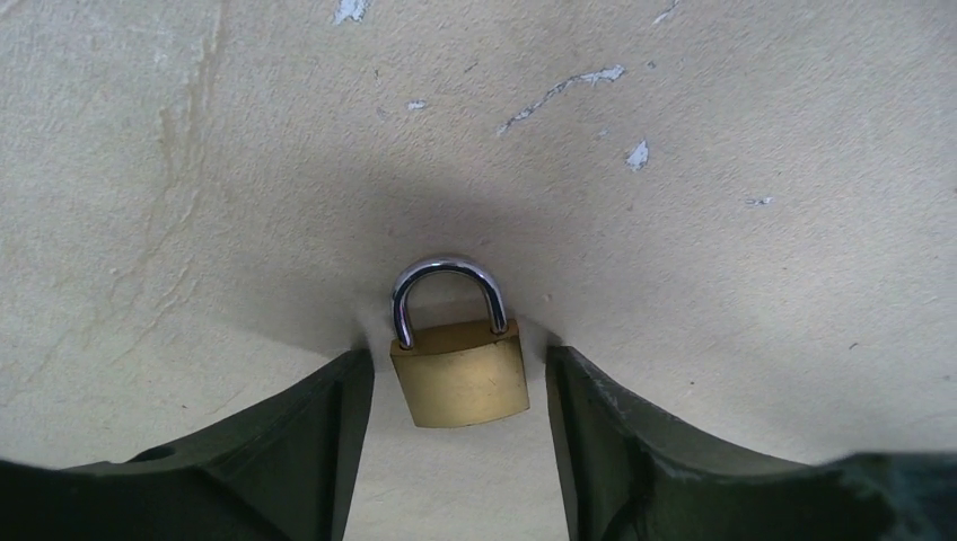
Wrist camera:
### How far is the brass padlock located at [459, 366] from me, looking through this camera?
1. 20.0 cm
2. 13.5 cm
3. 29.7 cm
2

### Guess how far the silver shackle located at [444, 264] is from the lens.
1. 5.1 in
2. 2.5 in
1

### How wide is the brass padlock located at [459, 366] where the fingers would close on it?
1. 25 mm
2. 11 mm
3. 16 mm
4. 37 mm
4

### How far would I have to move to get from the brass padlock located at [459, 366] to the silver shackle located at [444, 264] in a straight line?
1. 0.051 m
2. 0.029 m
2

